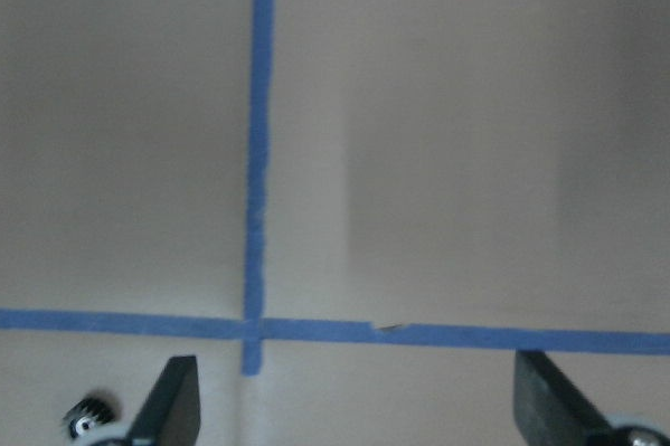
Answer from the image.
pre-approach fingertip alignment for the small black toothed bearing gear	0.121 m left and 0.063 m down
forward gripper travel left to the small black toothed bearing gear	0.085 m
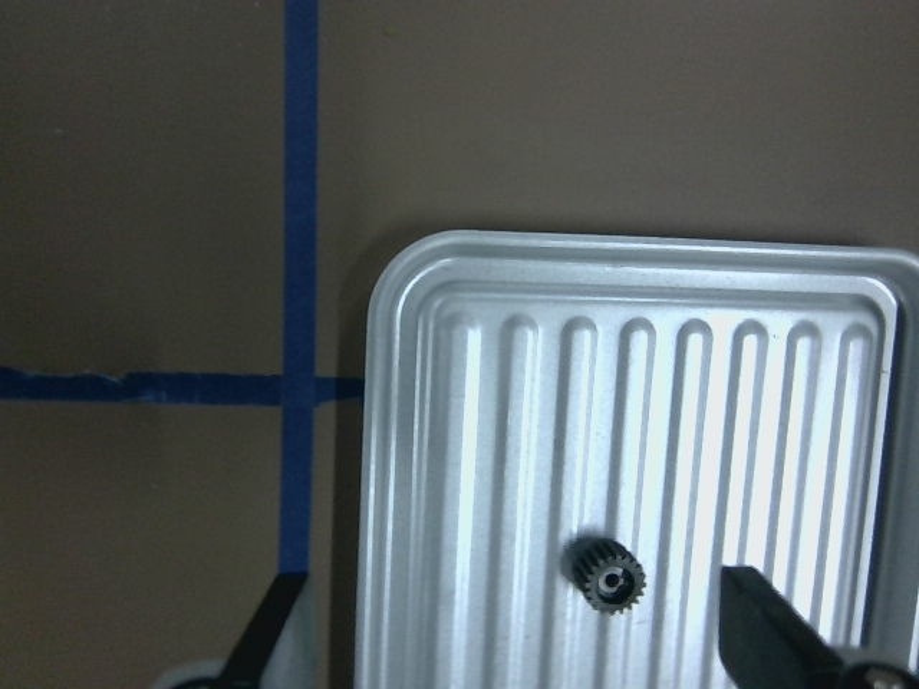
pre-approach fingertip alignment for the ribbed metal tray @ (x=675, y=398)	0.060 m right and 0.034 m up
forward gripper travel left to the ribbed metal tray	0.070 m
